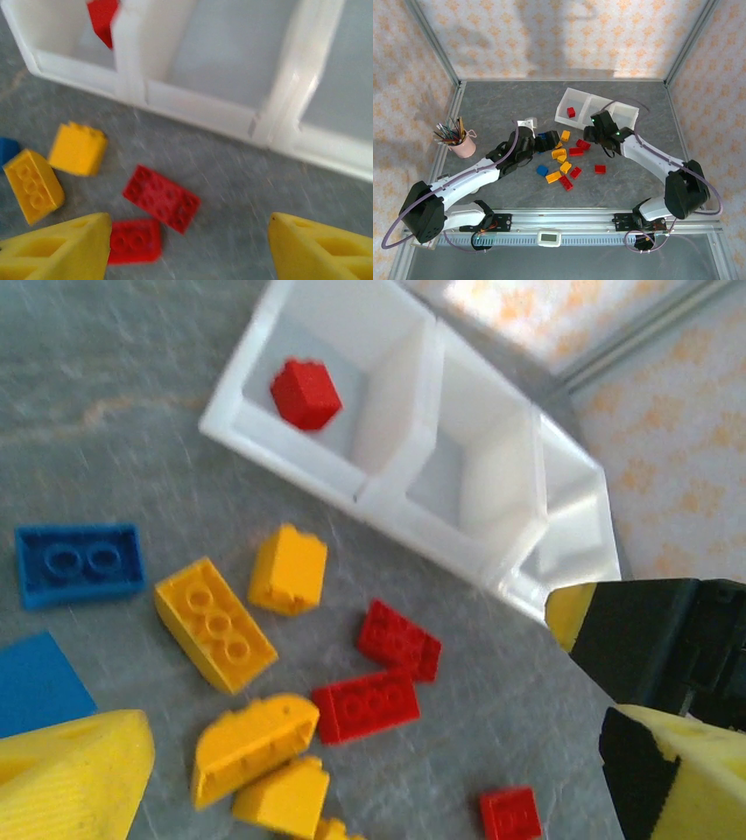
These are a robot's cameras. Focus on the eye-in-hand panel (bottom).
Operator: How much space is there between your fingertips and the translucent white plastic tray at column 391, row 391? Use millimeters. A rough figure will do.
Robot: The translucent white plastic tray at column 391, row 391 is 305 millimeters away.
